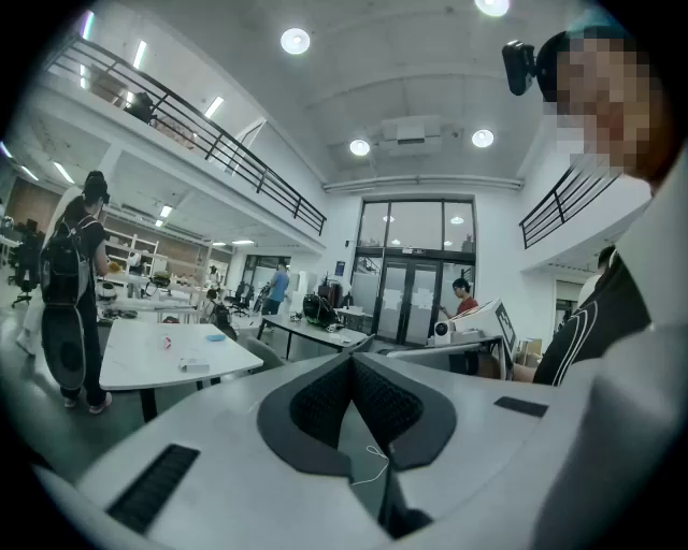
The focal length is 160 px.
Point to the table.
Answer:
(130, 371)

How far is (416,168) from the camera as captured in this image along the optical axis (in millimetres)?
4155

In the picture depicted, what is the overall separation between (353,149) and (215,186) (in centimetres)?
339.4

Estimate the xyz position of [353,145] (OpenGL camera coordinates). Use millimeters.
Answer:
(149, 3377, -3590)

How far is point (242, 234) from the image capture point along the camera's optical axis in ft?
15.491

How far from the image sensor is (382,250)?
4818 mm

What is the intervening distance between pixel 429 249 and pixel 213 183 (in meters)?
5.158

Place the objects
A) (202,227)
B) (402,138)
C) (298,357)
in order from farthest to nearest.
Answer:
(202,227)
(402,138)
(298,357)

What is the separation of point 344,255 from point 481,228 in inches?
155.38

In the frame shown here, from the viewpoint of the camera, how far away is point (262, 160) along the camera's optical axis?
10.101 feet

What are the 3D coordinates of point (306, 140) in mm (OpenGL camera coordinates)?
(-1178, 3936, -3882)

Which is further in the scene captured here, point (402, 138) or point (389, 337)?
point (389, 337)

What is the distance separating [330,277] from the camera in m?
4.942

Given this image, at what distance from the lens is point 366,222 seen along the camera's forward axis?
525.3 centimetres

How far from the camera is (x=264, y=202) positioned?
3082 millimetres

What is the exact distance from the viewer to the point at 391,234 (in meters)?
4.825

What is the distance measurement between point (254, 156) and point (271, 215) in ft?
4.520

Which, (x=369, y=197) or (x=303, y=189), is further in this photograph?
(x=369, y=197)
